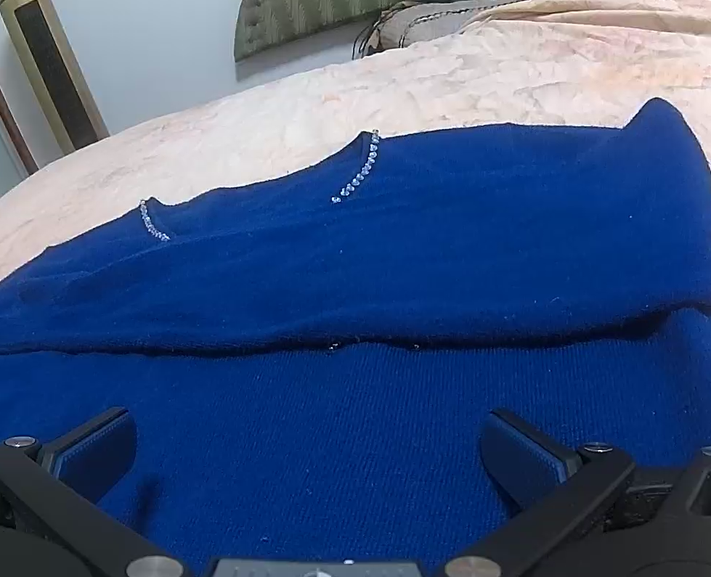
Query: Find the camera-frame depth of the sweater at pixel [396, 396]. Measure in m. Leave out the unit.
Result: 0.171
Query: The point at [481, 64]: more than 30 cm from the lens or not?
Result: yes
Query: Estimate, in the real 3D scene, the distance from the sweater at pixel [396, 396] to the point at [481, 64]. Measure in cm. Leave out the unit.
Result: 42.2
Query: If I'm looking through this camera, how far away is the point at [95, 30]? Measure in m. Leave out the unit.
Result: 1.311
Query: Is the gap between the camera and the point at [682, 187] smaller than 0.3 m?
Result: yes
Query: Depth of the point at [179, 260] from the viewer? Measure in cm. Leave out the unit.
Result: 28.8
